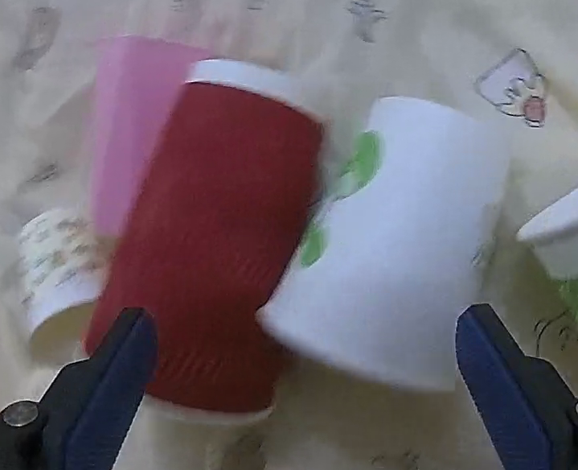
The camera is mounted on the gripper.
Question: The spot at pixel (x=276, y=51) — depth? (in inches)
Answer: Looks like 9.0 inches.

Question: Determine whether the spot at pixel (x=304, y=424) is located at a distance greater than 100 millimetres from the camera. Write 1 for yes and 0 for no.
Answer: 1

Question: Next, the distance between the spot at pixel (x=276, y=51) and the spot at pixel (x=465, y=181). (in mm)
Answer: That's roughly 129 millimetres.

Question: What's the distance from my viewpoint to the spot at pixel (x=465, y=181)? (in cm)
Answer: Maybe 13.9 centimetres.

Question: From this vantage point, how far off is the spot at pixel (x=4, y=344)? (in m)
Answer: 0.310 metres or so.

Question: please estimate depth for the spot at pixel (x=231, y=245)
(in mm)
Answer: Around 176 millimetres.

